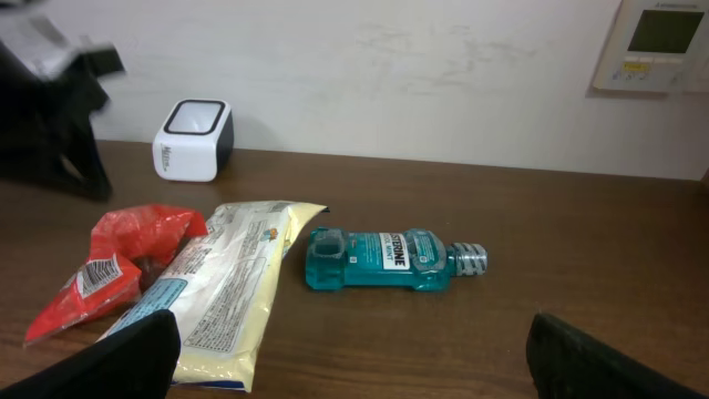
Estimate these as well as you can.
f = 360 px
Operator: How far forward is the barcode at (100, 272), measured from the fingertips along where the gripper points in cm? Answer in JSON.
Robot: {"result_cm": 16.8}
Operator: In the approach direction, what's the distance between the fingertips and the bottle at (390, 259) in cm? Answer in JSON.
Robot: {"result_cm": 20.8}
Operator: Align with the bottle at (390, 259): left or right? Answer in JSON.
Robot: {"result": "right"}
